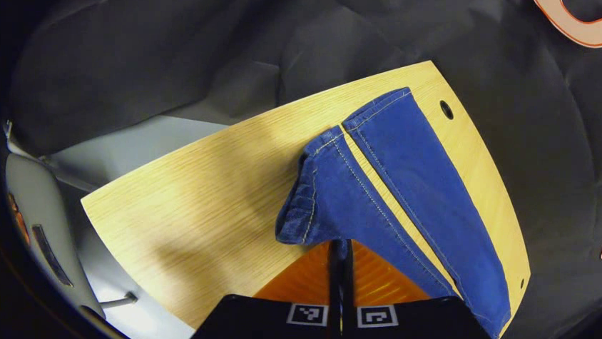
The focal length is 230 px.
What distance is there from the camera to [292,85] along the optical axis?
0.745 meters

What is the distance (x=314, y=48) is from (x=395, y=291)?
71.3 cm

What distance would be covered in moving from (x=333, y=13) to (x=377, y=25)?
0.137 meters

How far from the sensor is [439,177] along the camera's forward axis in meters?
0.336

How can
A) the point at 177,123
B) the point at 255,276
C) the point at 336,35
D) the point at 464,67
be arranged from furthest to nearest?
1. the point at 177,123
2. the point at 336,35
3. the point at 464,67
4. the point at 255,276

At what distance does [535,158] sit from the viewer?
1.317 ft

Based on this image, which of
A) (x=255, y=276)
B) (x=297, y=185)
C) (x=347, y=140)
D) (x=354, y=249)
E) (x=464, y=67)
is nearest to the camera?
(x=354, y=249)

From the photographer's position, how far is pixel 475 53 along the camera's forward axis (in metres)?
0.405

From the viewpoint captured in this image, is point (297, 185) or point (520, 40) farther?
point (520, 40)

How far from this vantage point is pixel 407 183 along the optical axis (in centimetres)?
29.2

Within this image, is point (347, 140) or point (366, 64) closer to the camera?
point (347, 140)

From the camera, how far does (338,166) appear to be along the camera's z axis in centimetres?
24.8

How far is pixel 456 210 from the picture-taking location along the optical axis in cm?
33.4

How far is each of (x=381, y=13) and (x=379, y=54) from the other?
0.517 feet

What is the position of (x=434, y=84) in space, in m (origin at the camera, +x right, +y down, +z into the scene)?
(0.340, -0.247, 0.476)

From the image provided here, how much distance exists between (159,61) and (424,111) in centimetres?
64.2

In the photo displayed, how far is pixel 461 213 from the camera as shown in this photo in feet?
1.120

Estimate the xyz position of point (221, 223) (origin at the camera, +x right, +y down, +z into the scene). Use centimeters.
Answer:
(-6.7, 5.1, 17.7)

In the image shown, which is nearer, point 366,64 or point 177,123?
point 366,64

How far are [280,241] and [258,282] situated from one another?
0.047m

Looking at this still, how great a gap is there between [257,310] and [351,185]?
19.9cm

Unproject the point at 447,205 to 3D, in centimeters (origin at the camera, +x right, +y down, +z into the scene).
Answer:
(24.3, 7.6, 32.4)

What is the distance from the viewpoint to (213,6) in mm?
351
